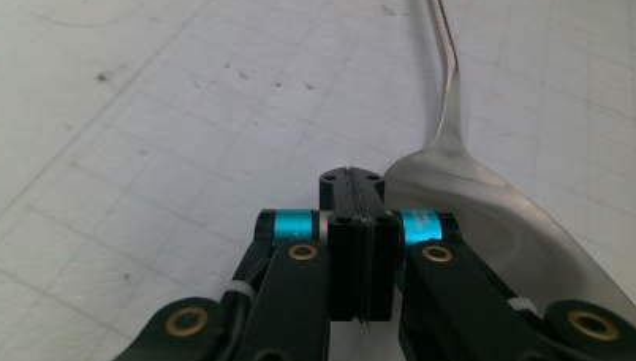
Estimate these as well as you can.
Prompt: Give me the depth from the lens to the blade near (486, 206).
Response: The camera is 123 millimetres from the blade near (486, 206).

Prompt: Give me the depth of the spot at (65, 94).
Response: The camera is 138 millimetres from the spot at (65, 94).

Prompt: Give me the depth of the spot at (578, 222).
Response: The camera is 138 millimetres from the spot at (578, 222).

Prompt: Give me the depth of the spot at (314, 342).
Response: The camera is 49 millimetres from the spot at (314, 342).

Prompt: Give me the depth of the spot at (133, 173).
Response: The camera is 125 millimetres from the spot at (133, 173).

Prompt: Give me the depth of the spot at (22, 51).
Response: The camera is 145 millimetres from the spot at (22, 51).

